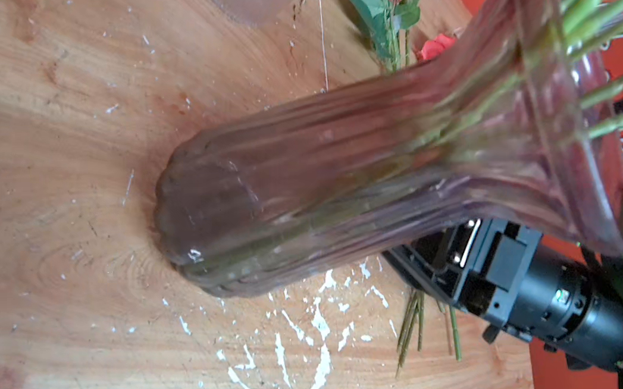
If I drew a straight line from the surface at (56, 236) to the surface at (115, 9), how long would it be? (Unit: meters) 0.134m
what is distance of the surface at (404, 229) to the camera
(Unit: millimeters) 165mm
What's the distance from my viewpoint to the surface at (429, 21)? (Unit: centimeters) 62.4cm
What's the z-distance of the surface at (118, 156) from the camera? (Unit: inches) 9.1in
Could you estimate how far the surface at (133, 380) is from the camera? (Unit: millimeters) 211mm
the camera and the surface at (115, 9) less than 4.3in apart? No
